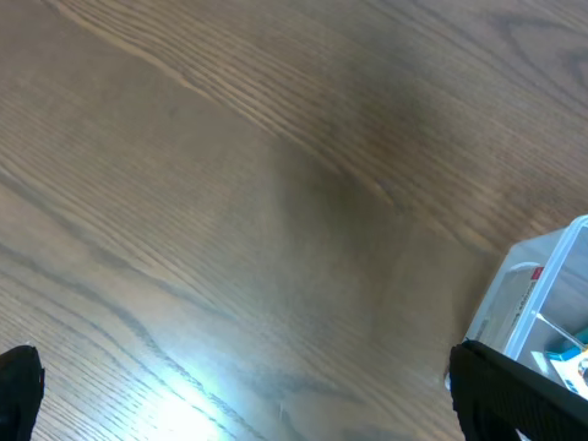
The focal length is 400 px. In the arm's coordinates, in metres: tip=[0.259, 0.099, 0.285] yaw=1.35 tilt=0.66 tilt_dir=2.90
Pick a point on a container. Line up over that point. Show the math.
Container: pixel (587, 257)
Spot straight below the gripper: (252, 319)
Gap right in the image: about 0.335 m
Gap up in the image: about 0.064 m
Image right, in the arm's axes = (cos(yaw), sin(yaw)) = (cos(1.35), sin(1.35)) = (0.219, 0.976)
Image up, in the arm's axes = (-sin(yaw), cos(yaw)) = (-0.976, 0.219)
Move = gap right * image right + gap up * image up = 0.335 * (0.219, 0.976) + 0.064 * (-0.976, 0.219) = (0.011, 0.341) m
Goal = tip + move = (0.259, 0.099) + (0.011, 0.341) = (0.270, 0.440) m
Length of the move = sqrt(0.011^2 + 0.341^2) = 0.341 m
Lined up before the move (within 0.02 m)? 0.341 >= 0.02, so no
